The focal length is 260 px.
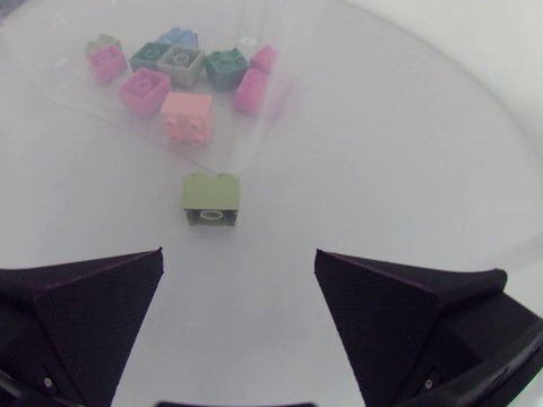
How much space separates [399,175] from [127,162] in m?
0.221

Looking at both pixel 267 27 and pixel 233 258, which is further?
pixel 267 27

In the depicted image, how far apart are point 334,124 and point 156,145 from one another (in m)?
0.147

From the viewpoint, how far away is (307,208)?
17.6 cm

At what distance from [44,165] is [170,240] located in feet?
0.440

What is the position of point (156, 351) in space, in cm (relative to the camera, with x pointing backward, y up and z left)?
(-12.3, -8.9, 6.4)

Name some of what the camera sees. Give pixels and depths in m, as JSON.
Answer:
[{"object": "bench", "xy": [401, 170], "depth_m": 0.207}, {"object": "small green plastic duplo brick", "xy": [210, 200], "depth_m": 0.132}]

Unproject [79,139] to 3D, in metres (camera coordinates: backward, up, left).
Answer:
(-0.165, 0.052, 0.157)

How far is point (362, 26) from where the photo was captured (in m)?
0.322

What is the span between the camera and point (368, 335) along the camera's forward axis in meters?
0.066

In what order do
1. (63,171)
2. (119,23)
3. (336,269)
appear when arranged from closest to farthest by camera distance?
1. (336,269)
2. (63,171)
3. (119,23)

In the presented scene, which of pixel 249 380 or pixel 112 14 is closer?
pixel 249 380

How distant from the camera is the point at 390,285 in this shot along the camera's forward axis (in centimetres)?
5.9

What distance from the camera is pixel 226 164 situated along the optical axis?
7.01 inches

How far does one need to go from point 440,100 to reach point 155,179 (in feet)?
1.167

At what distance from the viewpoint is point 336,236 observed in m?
0.172

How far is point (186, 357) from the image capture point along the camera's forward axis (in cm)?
12.5

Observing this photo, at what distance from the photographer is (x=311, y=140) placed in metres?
0.200
